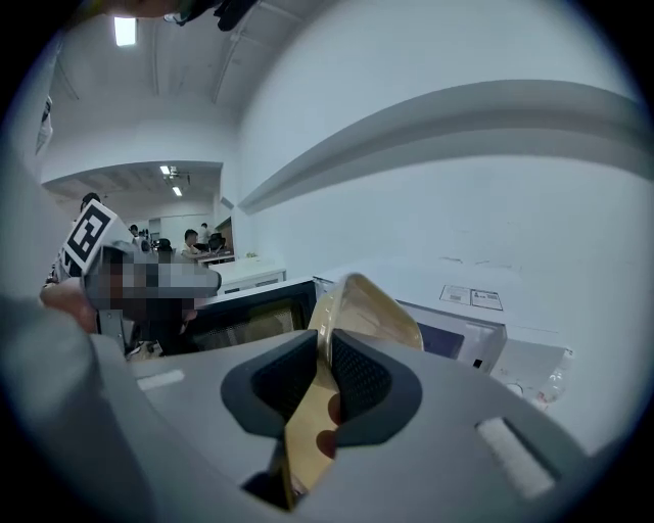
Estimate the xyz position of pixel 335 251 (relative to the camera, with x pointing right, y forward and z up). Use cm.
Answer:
(5.1, 88.5, 3.1)

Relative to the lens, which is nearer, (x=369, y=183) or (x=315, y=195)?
(x=369, y=183)

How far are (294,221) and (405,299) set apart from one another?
42.90 inches

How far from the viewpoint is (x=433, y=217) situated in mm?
479

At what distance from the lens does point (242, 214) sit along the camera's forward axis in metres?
2.07

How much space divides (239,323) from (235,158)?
2.58m

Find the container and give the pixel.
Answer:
(376, 312)

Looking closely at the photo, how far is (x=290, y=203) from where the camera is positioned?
119.1 centimetres

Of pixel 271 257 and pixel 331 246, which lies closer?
pixel 331 246

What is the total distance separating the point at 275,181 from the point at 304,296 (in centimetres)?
114.8

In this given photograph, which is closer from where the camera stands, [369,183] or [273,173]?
[369,183]

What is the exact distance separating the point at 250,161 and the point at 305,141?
41.49 inches

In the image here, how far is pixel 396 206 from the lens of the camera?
1.904 ft

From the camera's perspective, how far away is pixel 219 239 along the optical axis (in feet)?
11.90

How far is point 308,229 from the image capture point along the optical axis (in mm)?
1055

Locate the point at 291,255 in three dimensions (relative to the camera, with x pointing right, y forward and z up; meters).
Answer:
(-0.296, 1.283, 0.011)

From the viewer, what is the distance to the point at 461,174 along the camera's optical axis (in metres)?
0.38

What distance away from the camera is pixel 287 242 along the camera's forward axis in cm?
130.3
